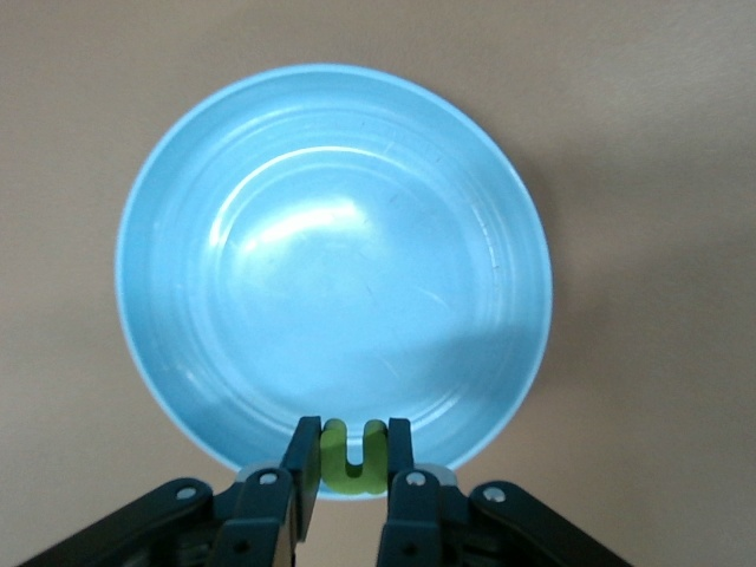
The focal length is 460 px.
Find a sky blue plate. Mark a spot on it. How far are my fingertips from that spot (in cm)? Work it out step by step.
Where the fingertips would meet: pixel (353, 461), depth: about 16.4 cm
Sky blue plate: pixel (332, 254), depth: about 22.2 cm
Ahead = object depth - fingertip depth = 22.2 - 16.4 = 5.8 cm
Right of the fingertips: about -1.3 cm
Down from the fingertips: about -7.9 cm
Distance = sqrt(ahead^2 + right^2 + down^2) = sqrt(5.8^2 + (-1.3)^2 + (-7.9)^2) = 9.9 cm
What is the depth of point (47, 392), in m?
0.266
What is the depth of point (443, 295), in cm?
21.9
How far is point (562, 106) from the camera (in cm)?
20.0
